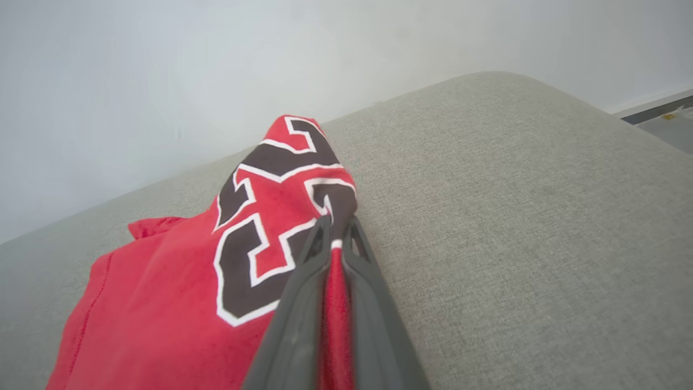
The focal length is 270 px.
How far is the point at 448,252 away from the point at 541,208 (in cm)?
7.1

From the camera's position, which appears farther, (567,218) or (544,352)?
(567,218)

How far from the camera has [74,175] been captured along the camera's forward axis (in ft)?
1.64

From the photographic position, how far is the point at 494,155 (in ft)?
0.68

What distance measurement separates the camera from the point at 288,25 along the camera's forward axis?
407 mm

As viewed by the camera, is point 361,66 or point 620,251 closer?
point 620,251

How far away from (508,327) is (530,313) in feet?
0.04

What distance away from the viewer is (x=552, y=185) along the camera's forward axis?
0.18m

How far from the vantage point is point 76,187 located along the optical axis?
0.52 m

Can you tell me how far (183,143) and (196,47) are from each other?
183 millimetres

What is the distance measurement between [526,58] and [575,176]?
1.546 feet

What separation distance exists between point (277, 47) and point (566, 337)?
48.0cm

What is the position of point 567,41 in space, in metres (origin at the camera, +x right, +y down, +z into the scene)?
(0.446, -0.304, 0.500)

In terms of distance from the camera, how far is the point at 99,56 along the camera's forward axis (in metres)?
0.38

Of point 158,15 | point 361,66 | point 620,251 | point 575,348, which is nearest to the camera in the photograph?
point 575,348

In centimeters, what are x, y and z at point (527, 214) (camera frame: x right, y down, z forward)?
(11.6, 1.3, 16.4)

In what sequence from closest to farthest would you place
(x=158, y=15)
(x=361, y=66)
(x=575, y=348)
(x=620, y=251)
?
(x=575, y=348) < (x=620, y=251) < (x=158, y=15) < (x=361, y=66)

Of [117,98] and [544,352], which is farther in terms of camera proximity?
[117,98]

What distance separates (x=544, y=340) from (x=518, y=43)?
0.57 metres

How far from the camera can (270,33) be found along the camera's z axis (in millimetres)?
409

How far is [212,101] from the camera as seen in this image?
1.516ft

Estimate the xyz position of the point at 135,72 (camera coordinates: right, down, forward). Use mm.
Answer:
(-328, -193, 406)

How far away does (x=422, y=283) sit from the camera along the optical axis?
14.4cm
